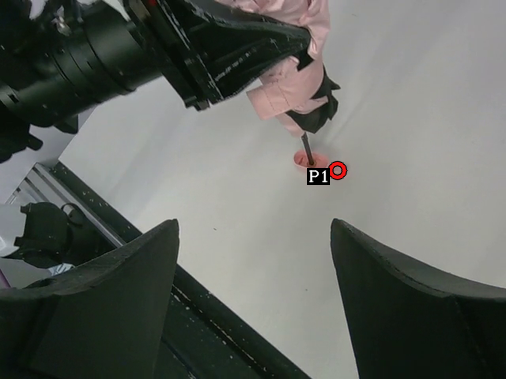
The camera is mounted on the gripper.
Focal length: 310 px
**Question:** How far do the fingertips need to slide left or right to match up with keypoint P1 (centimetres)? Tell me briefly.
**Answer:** I'd say 12 cm to the right.

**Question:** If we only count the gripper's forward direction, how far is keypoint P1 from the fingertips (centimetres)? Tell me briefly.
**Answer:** Approximately 23 cm.

